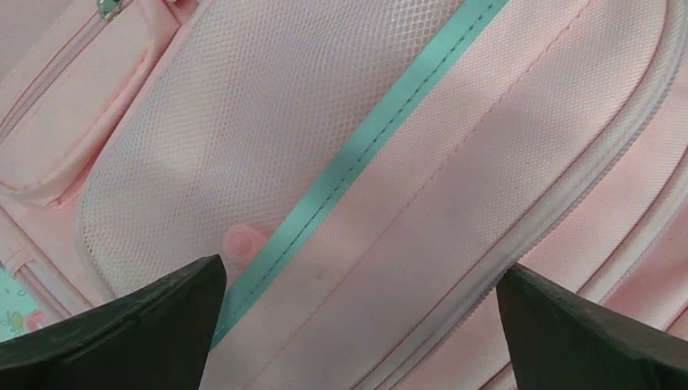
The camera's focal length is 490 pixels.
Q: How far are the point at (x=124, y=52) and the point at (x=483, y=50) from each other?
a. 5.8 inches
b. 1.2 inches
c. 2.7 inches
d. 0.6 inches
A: a.
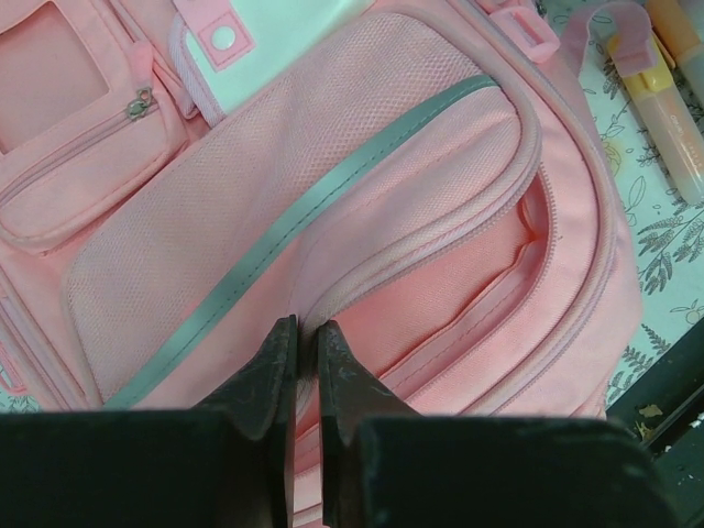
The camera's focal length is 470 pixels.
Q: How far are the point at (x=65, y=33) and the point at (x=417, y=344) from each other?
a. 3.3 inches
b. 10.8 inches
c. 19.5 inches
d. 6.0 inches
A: b.
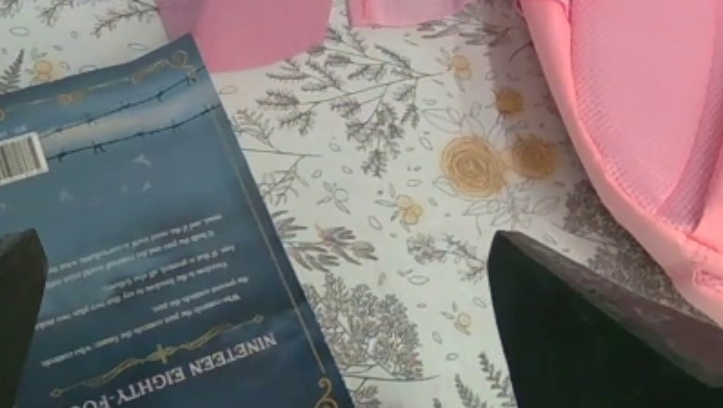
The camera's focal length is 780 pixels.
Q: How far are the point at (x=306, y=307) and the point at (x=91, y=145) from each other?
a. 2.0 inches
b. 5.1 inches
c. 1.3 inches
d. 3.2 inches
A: b.
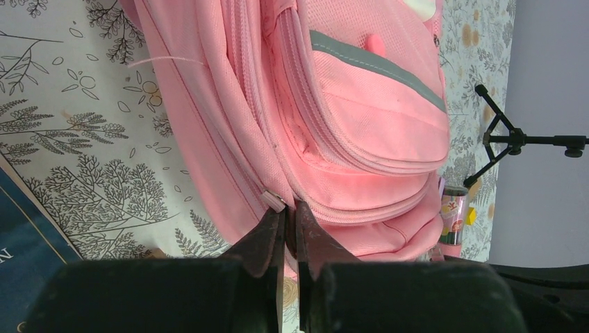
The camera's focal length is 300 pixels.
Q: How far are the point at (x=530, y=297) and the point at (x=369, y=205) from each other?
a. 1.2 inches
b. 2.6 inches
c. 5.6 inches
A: c.
